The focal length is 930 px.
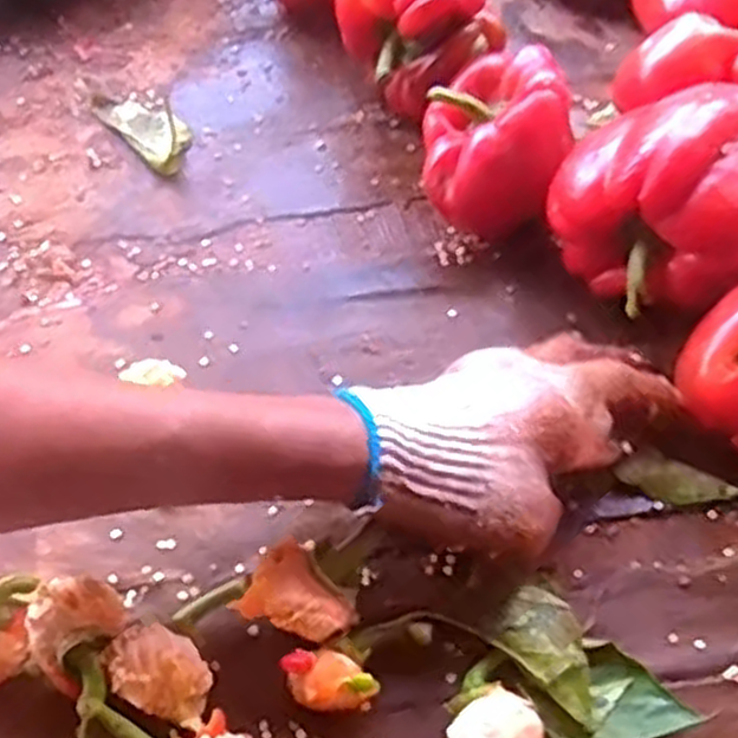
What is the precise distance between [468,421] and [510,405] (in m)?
0.02

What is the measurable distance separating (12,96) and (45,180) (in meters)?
0.08

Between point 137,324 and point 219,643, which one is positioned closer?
point 219,643

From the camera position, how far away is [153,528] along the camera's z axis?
432 mm

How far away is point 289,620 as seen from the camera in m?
0.38

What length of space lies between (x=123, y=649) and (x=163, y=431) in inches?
3.93

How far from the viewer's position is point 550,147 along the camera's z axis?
0.48m

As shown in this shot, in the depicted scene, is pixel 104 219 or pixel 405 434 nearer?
pixel 405 434

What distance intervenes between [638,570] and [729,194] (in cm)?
17.4

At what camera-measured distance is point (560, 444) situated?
0.40 metres

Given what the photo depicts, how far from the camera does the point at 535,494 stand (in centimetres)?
38.4

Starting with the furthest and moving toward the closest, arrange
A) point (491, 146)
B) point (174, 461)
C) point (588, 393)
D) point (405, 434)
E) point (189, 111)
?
point (189, 111) > point (491, 146) > point (588, 393) > point (405, 434) > point (174, 461)

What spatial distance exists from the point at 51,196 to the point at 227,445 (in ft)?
0.86

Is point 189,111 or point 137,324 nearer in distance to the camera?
point 137,324

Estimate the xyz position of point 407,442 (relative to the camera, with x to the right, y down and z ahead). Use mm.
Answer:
(15, 30, 375)

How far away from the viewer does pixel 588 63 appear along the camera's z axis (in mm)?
618

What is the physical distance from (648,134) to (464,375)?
0.471 ft

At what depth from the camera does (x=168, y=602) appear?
41.5cm

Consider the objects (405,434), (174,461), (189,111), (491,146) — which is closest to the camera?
(174,461)

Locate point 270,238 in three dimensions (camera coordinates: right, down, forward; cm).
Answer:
(-5.6, -7.1, 53.0)

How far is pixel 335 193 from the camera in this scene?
550mm

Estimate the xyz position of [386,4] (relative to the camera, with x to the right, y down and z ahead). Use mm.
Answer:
(7, -190, 526)

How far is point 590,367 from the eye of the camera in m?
0.44
